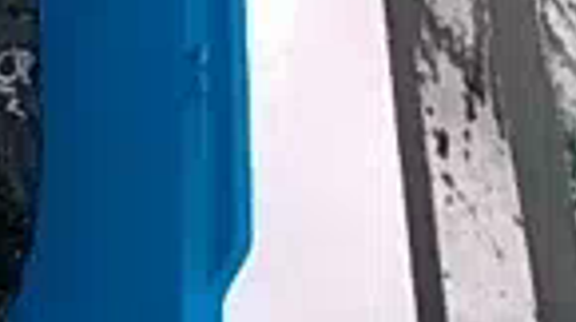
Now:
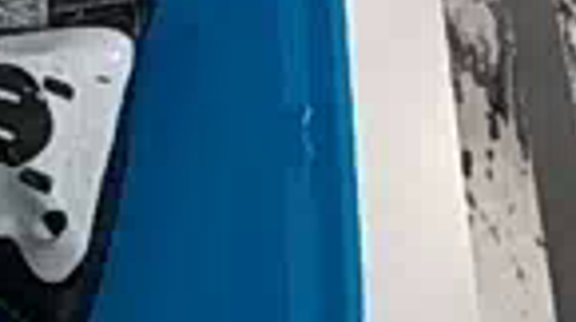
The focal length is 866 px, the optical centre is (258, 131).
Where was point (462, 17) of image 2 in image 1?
[437, 0]
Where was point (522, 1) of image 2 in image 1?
out of view
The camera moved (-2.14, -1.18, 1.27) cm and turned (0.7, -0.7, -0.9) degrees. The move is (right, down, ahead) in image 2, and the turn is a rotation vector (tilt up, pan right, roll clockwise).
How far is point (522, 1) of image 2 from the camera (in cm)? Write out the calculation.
In image 1: out of view, so can't triangulate
Estimated depth ≈ 230.3 cm
